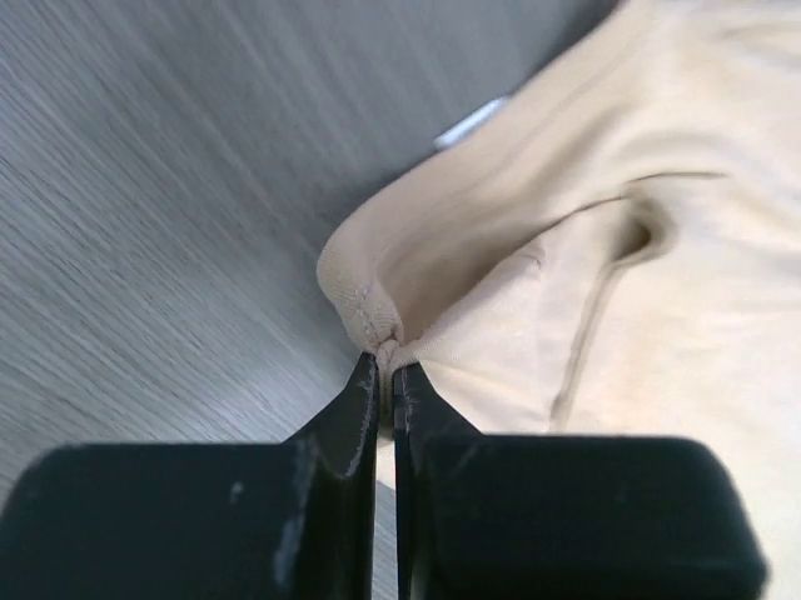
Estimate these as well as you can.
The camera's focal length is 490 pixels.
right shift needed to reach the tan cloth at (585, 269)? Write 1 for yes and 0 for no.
1
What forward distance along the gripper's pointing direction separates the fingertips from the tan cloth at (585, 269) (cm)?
7.3 centimeters
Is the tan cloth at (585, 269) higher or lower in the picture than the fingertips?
higher
